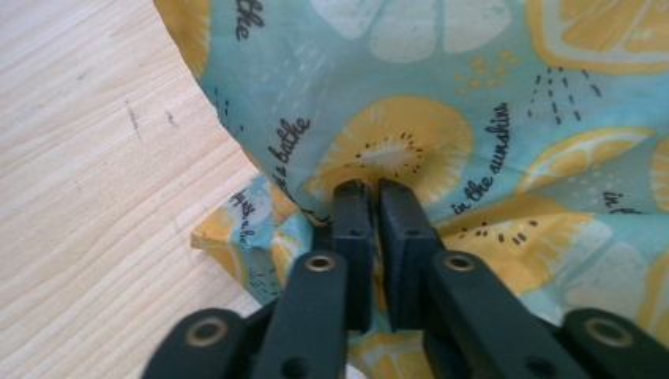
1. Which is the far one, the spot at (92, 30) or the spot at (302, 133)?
The spot at (92, 30)
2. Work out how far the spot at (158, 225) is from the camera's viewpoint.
Around 6.6 in
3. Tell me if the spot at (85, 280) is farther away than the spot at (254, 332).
Yes
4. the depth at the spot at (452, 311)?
Around 2.4 in
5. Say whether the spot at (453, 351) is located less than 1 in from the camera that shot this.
No
